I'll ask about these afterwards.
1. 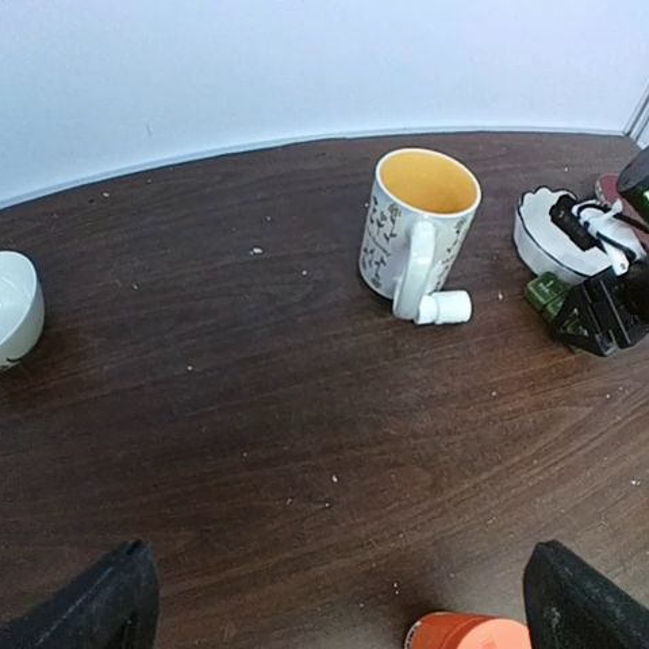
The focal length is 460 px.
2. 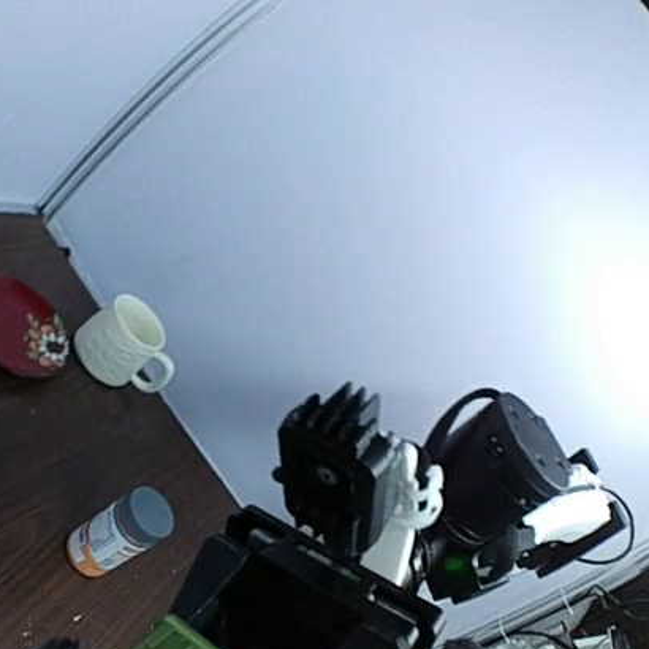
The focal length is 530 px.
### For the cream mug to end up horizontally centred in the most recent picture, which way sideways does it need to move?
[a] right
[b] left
a

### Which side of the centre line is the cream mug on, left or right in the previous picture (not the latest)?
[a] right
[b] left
a

